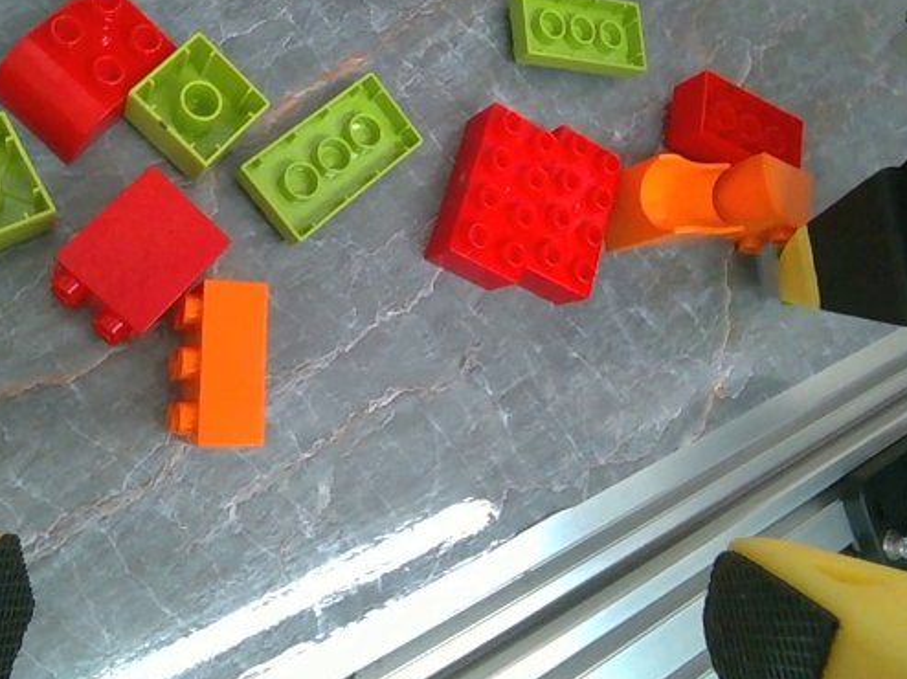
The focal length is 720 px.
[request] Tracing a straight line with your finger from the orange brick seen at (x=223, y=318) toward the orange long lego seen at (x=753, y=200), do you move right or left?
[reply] right
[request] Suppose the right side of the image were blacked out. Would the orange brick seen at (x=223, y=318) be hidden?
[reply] no
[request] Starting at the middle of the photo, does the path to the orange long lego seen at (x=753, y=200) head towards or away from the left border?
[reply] away from
